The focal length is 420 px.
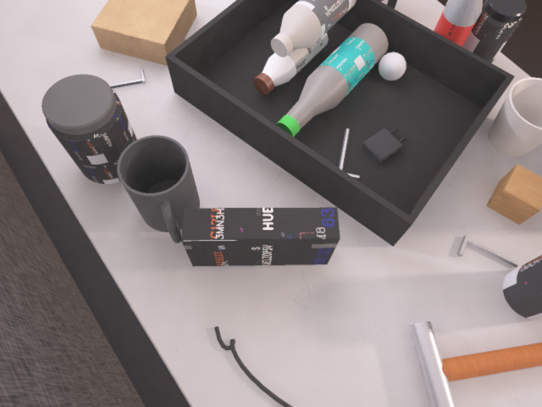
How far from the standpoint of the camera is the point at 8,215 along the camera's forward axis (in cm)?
116.2

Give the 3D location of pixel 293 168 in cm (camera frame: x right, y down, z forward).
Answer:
(3.1, -4.9, 58.4)

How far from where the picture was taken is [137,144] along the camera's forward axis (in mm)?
496

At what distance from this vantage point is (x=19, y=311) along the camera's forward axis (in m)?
0.811

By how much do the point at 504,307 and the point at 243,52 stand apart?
0.537 metres

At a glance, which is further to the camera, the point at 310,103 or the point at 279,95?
the point at 279,95

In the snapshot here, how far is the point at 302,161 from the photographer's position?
1.814 feet

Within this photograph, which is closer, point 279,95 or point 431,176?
point 431,176

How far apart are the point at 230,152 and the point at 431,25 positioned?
0.442 meters

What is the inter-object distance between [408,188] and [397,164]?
0.133 feet

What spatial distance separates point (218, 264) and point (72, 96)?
0.260m

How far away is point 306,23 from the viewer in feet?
1.942

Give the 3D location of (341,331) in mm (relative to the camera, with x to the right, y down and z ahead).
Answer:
(86, 155, 511)

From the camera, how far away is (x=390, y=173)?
60.6cm

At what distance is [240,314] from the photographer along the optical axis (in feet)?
1.692

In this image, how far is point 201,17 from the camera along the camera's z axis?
73.1cm

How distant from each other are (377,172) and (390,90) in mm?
157

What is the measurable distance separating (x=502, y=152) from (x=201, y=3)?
0.556m

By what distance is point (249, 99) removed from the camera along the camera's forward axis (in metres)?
0.654

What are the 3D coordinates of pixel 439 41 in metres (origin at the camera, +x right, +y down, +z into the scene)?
(0.254, -0.245, 0.629)
